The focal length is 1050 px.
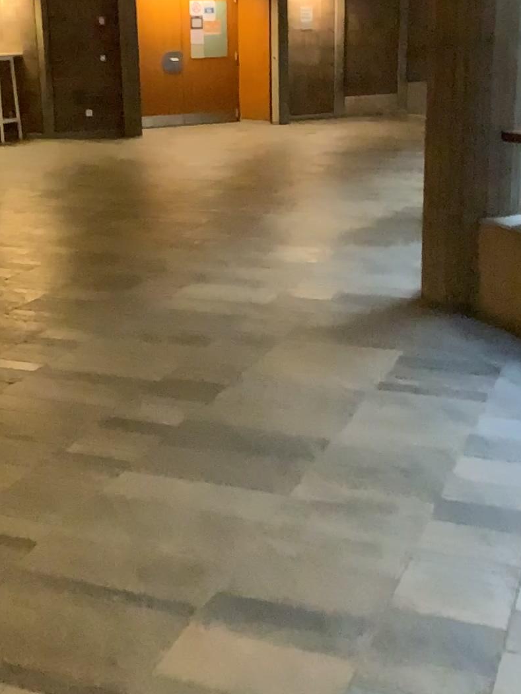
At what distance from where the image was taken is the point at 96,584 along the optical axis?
2.93m

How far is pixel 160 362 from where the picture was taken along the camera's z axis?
15.6ft

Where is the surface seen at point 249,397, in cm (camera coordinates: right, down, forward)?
(-4, 21, 433)

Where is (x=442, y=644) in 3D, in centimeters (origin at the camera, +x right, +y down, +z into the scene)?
(44, 73, 265)

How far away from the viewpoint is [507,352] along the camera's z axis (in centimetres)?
489

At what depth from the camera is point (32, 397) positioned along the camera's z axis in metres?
4.36

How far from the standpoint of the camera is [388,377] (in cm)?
455

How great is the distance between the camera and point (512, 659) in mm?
2594

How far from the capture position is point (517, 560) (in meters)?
3.04

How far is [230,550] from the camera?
10.2 ft

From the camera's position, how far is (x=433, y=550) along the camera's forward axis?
3.11 m

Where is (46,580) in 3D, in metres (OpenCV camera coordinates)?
(-0.60, 0.65, 2.95)
